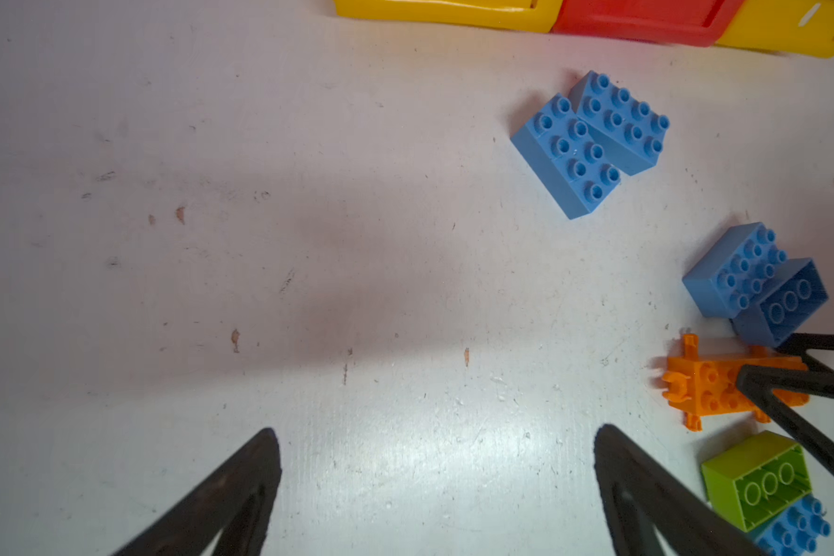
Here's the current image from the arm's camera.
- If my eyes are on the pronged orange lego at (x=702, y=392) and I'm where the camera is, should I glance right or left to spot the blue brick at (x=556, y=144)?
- Left.
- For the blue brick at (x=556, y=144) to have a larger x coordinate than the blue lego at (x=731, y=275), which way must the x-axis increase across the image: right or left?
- Left.
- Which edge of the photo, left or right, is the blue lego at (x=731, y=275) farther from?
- Left.
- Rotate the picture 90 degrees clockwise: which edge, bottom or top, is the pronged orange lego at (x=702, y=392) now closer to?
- Bottom.
